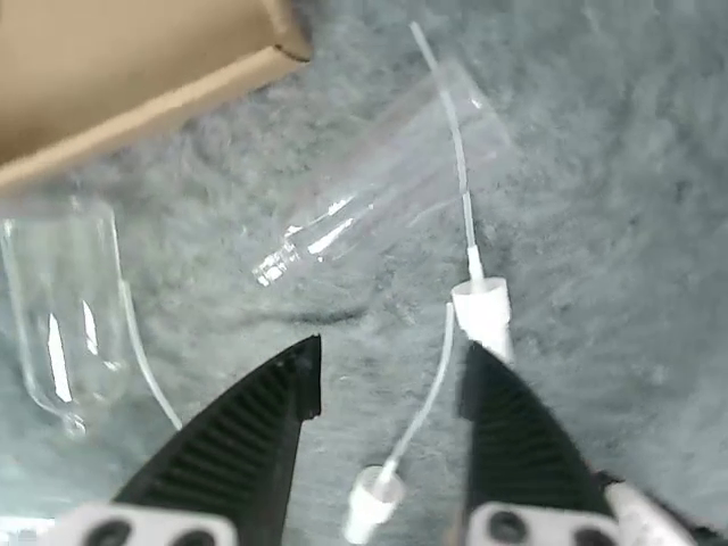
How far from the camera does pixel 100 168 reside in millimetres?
233

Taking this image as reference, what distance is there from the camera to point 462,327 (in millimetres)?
238

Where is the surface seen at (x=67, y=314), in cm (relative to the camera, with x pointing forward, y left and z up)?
(25.5, 15.2, -1.9)

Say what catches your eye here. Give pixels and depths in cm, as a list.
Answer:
- bottle (387, 183): 22.6 cm

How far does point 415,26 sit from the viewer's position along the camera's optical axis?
0.208 m

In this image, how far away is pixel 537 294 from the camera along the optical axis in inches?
9.27

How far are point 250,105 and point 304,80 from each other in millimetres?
26

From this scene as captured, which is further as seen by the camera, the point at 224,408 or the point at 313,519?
the point at 313,519

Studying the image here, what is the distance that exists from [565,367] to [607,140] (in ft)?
0.344

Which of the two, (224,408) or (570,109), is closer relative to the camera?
(224,408)

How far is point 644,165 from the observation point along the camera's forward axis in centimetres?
21.7

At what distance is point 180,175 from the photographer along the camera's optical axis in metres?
0.232

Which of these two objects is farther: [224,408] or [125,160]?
[125,160]

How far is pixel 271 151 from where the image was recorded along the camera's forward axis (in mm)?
226

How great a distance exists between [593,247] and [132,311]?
21.9 centimetres

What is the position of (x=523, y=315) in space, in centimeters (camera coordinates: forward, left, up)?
(23.9, -6.9, -1.9)

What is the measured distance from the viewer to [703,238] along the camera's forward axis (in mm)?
224

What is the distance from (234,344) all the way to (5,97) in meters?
0.150
